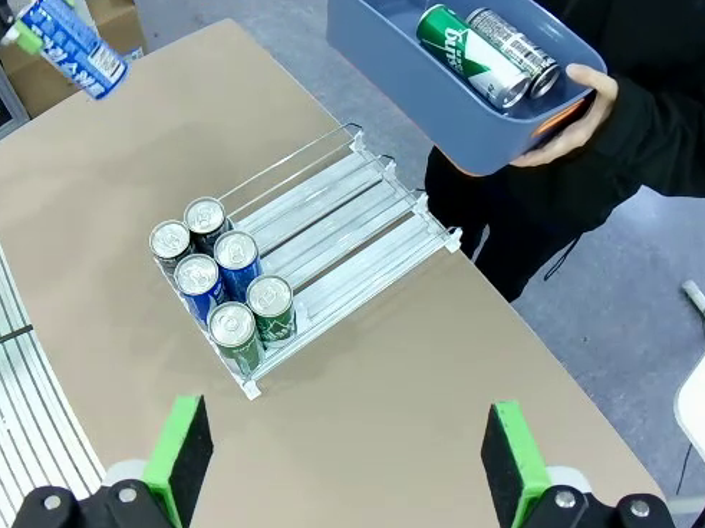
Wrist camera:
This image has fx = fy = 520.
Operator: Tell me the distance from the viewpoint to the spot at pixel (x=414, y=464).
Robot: 62.7 centimetres.
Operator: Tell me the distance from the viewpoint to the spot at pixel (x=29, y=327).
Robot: 77.2 centimetres.
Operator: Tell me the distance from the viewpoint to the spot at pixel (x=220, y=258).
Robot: 58.1 centimetres.
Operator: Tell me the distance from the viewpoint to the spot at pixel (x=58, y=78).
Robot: 173.0 centimetres.
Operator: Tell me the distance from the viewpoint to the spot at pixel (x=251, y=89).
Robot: 88.7 centimetres.
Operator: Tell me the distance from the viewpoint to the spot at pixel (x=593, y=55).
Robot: 47.4 centimetres.
